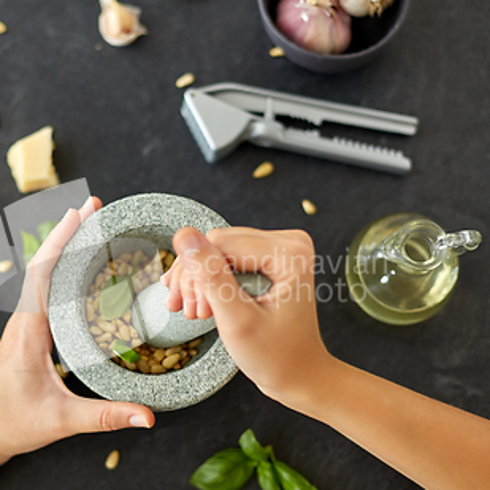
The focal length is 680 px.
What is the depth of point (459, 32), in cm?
54.3
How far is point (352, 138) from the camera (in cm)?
53.3
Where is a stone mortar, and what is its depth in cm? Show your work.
Pixel: (76, 290)
Edges: (114, 202), (151, 408)
Apparent size = √((151 - 114)² + (408 - 202)²) = 209 px
True size ≈ 12.4 cm
Distance = focal length · true size / apparent size = 680 · 12.4 / 209 = 40.3 cm
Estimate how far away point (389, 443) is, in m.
0.42
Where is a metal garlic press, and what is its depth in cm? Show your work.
Pixel: (264, 130)
Edges: (181, 108), (413, 133)
Apparent size = √((413 - 181)² + (133 - 108)²) = 233 px
True size ≈ 17.7 cm
Distance = focal length · true size / apparent size = 680 · 17.7 / 233 = 51.7 cm
